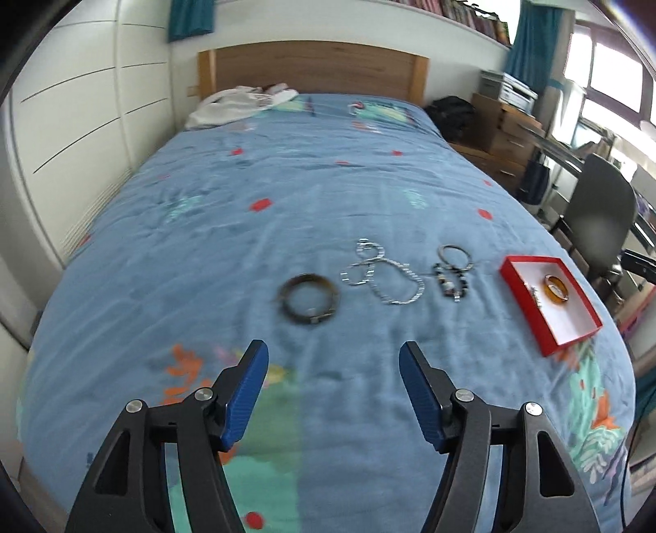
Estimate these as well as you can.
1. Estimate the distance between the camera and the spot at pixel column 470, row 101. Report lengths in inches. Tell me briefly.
I'd say 55.8 inches.
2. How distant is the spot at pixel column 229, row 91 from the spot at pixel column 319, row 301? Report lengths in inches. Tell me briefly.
That's roughly 56.3 inches.
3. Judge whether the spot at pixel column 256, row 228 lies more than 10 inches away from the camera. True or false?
True.
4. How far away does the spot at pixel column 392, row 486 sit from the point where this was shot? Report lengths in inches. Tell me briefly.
That's 7.5 inches.
